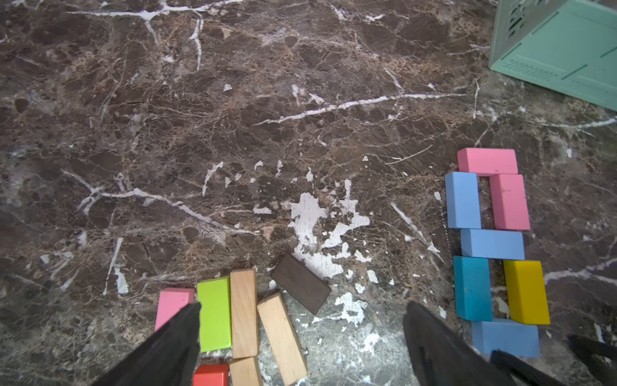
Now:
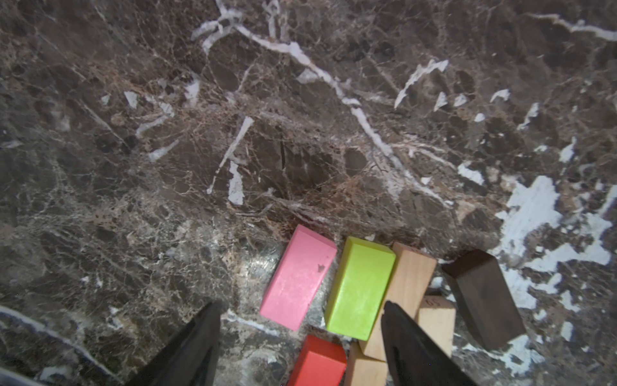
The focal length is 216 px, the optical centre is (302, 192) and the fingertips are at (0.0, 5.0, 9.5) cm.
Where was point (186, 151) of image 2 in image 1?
[85, 274]
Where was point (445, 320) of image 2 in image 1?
[276, 306]
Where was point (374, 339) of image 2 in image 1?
[236, 343]
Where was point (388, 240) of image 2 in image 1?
[229, 271]
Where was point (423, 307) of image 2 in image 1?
[258, 304]
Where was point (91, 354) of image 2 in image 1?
out of view
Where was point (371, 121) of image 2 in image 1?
[192, 208]
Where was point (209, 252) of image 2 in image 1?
[113, 335]
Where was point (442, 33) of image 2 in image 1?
[214, 150]
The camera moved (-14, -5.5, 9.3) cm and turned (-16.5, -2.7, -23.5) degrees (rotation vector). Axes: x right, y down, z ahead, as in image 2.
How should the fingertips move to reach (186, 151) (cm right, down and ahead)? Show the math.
In image 1: (85, 274)
Lens distortion: small
With the camera's turn undone = (85, 274) rotated by (16.5, 2.7, 23.5) degrees = (104, 123)
Disparity in x = 104 - 186 = -82 px
Pixels from centre = 104 - 302 = -198 px
Depth = (focal length * move right - pixels from centre * move ahead) / disparity = (216 * (-14) - (-198) * 9.3) / (-82) = (-3024 - (-1841.4)) / (-82) = -1182.6 / (-82) = 14.4 cm
Right of the camera = (x - centre x) * depth / focal length = (186 - 302) * 14.4 / 216 = -7.7 cm
Down from the camera = (y - centre y) * depth / focal length = (151 - 192) * 14.4 / 216 = -2.7 cm
From the fingertips = (right, down, depth) - fingertips = (-7.7, -2.7, 14.4) - (0.0, 5.0, 9.5) = (-7.7, -7.7, 4.9) cm
Is that point where the fingertips would close? no
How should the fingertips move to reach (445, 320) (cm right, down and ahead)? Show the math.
In image 1: (276, 306)
Lens distortion: small
With the camera's turn undone = (276, 306) rotated by (16.5, 2.7, 23.5) degrees = (261, 221)
Disparity in x = 261 - 445 = -184 px
Pixels from centre = 261 - 302 = -41 px
Depth = (focal length * move right - pixels from centre * move ahead) / disparity = (216 * (-14) - (-41) * 9.3) / (-184) = (-3024 - (-381.3)) / (-184) = -2642.7 / (-184) = 14.4 cm
Right of the camera: about 9.7 cm
Down from the camera: about 8.1 cm
From the fingertips = (right, down, depth) - fingertips = (9.7, 8.1, 14.4) - (0.0, 5.0, 9.5) = (9.7, 3.1, 4.9) cm
Is that point where the fingertips would close? no
